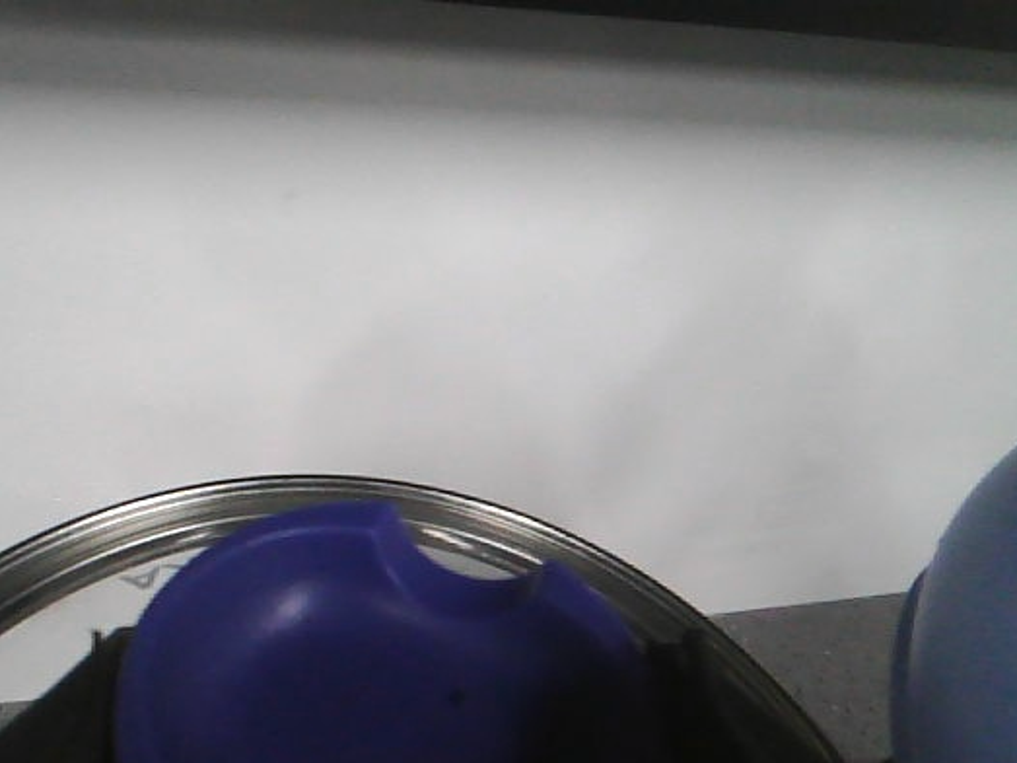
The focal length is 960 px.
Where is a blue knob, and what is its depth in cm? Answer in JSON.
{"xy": [374, 738], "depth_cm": 9.9}
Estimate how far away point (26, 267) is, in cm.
30.2
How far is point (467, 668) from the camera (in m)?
0.104
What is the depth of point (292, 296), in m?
0.334
